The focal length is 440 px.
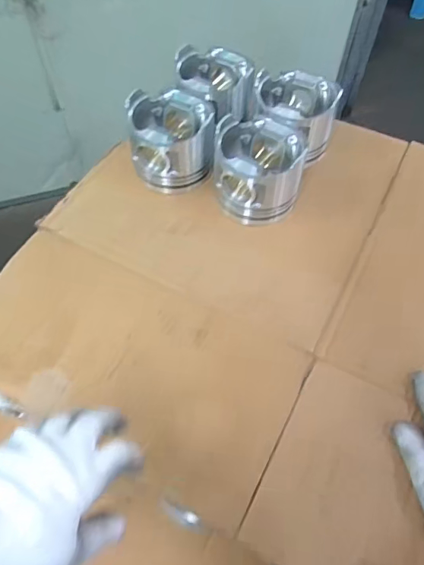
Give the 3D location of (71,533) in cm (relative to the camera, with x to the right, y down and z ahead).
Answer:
(-8.5, 15.3, 26.6)

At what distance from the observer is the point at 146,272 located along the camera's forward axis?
543mm

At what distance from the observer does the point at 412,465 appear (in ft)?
1.348

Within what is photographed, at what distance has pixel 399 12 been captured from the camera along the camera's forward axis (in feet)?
6.807

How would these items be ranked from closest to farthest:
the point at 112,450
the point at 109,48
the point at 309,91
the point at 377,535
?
the point at 112,450
the point at 377,535
the point at 309,91
the point at 109,48

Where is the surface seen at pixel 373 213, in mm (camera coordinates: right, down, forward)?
(214, -92, 578)

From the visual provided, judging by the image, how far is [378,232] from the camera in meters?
0.558

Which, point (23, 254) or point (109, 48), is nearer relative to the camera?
point (23, 254)

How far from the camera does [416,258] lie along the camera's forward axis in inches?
20.99

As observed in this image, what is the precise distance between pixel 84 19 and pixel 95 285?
93.3 cm

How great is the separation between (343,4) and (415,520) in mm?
1343

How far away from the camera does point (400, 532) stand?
39.9 centimetres

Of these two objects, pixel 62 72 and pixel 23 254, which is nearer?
pixel 23 254

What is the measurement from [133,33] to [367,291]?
41.27 inches

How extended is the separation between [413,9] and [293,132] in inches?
79.34

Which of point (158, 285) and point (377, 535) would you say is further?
point (158, 285)

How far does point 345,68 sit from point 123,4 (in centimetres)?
76.7

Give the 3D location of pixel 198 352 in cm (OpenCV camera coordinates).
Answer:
(-1.5, 7.9, 49.0)

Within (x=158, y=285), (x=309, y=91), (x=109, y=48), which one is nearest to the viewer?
(x=158, y=285)

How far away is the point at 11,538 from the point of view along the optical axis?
243 millimetres

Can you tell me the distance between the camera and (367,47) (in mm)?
1486

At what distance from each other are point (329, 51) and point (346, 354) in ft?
3.915

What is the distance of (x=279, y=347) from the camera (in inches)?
19.01
